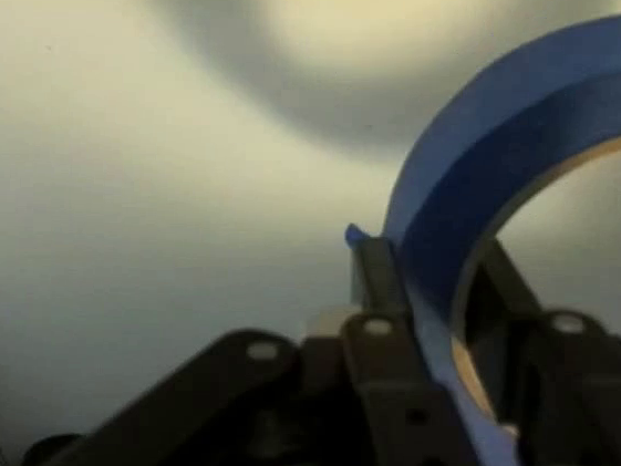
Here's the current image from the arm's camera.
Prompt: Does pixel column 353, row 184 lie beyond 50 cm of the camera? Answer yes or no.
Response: No.

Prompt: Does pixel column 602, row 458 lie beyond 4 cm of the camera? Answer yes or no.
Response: Yes.

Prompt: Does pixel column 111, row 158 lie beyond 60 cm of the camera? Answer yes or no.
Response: No.

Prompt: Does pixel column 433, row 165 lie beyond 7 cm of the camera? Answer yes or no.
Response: Yes.

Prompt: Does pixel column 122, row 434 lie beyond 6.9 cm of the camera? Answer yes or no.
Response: Yes.

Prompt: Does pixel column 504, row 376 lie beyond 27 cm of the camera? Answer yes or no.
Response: No.

